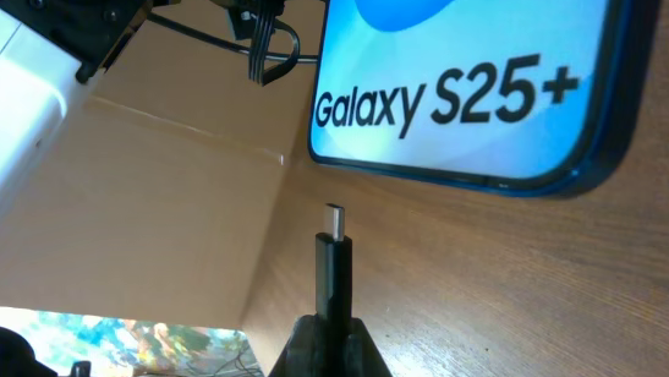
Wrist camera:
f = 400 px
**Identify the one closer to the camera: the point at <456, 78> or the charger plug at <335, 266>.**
the point at <456, 78>

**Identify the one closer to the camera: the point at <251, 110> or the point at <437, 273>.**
the point at <437, 273>

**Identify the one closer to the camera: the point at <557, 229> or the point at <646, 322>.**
the point at <646, 322>

